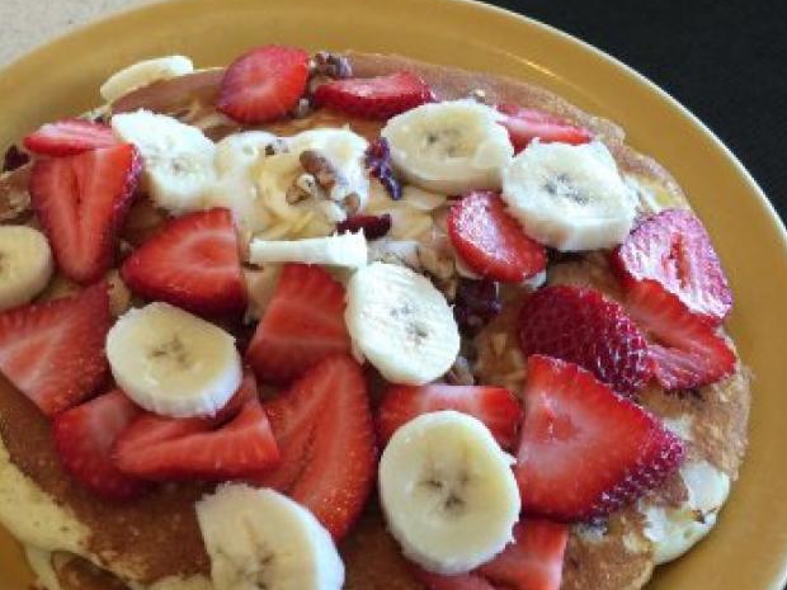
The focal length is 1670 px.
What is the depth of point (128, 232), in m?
0.473
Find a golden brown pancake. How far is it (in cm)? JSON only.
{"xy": [370, 550], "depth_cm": 42.3}
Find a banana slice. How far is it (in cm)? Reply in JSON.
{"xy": [269, 566], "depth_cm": 40.7}
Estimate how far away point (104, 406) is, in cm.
43.2
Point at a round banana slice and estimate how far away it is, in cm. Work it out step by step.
Position in the image: (448, 491)
Edges: (425, 414), (470, 569)
Span in the image = sqrt((470 - 425)^2 + (569 - 414)^2) = 161 px
Actual span ≈ 4.0 cm
Depth = focal length * actual span / span in the image = 1670 * 4.0 / 161 = 41.5 cm
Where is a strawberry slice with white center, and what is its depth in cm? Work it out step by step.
Position in the image: (325, 443)
Edges: (324, 359), (335, 541)
Span in the image = sqrt((335 - 324)^2 + (541 - 359)^2) = 182 px
Actual span ≈ 4.6 cm
Depth = focal length * actual span / span in the image = 1670 * 4.6 / 182 = 42.2 cm
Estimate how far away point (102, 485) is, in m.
0.427
